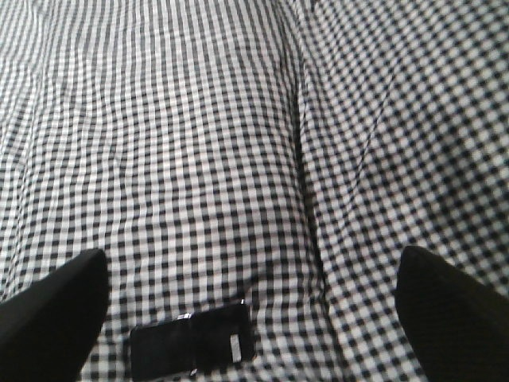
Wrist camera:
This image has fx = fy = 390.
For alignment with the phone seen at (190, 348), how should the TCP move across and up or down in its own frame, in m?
It's 0.081 metres left and 0.305 metres down in the gripper's frame.
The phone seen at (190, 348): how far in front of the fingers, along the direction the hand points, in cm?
28.3 centimetres from the fingertips.
